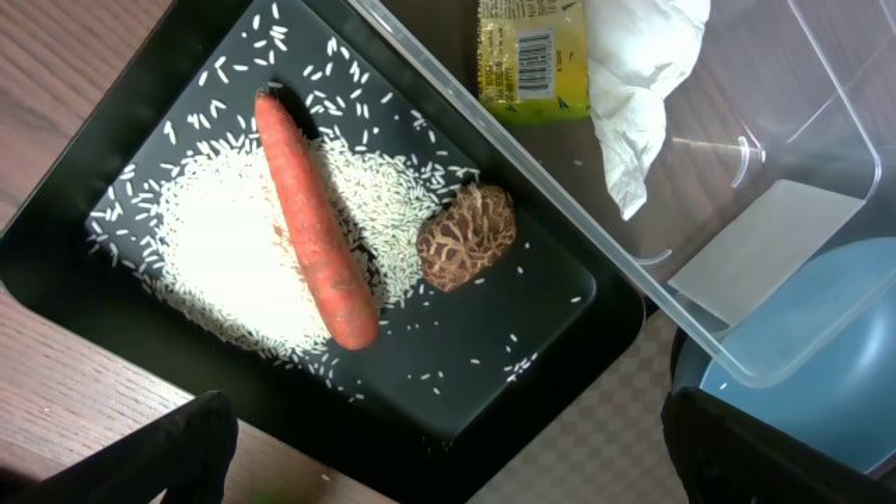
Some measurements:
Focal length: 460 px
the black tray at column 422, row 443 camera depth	0.31 m.
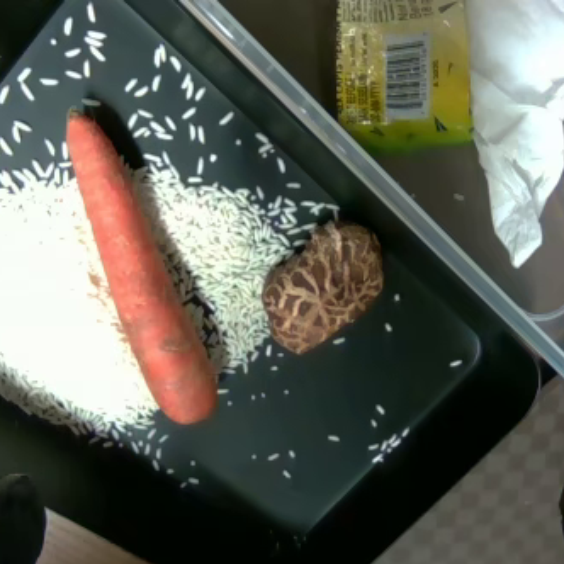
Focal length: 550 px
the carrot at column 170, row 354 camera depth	0.23 m.
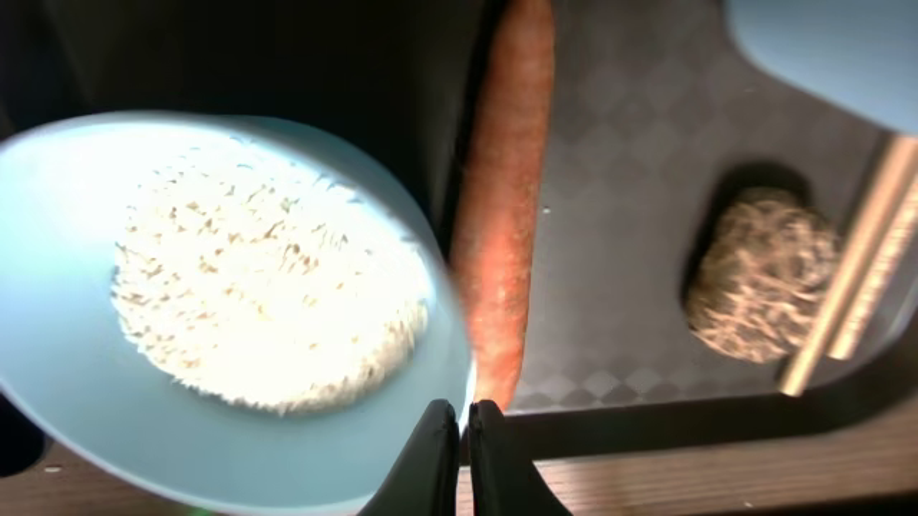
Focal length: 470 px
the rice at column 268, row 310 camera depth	0.14 m.
